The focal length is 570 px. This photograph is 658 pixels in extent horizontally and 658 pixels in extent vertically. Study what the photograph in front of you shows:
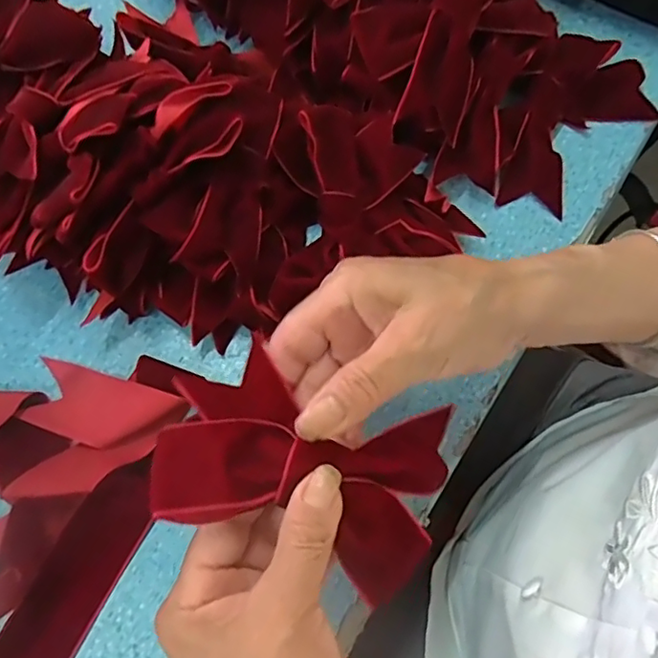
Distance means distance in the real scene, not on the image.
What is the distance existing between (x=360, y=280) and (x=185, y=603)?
5.61 inches

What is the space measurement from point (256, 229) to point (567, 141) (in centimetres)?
21.3

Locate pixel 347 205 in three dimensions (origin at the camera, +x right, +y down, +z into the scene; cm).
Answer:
(1.1, -7.0, 32.3)

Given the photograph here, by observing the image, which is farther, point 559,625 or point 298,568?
point 559,625

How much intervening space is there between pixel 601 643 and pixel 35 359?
0.314m

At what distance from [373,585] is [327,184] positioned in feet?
0.676

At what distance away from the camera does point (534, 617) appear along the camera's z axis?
10.54 inches

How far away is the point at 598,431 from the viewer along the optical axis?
14.43 inches

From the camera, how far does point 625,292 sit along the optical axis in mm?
265

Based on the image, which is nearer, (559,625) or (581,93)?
(559,625)

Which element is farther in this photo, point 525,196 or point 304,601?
point 525,196

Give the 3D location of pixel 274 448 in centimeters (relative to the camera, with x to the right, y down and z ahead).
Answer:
(-2.3, 5.1, 24.3)

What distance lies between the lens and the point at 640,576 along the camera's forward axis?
223 mm

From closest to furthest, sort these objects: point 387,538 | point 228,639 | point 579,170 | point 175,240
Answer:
1. point 228,639
2. point 387,538
3. point 175,240
4. point 579,170

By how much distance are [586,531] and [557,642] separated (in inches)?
2.05

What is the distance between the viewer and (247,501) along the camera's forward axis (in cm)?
22.4

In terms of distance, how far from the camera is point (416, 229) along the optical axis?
328 mm

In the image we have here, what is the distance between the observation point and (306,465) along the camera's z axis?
0.241 metres

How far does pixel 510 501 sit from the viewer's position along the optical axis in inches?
13.88

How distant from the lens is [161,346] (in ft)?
1.078

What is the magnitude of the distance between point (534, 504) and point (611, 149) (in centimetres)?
22.8

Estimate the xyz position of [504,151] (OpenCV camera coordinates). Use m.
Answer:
(0.107, -0.108, 0.348)

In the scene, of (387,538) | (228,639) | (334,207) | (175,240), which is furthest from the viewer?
(334,207)
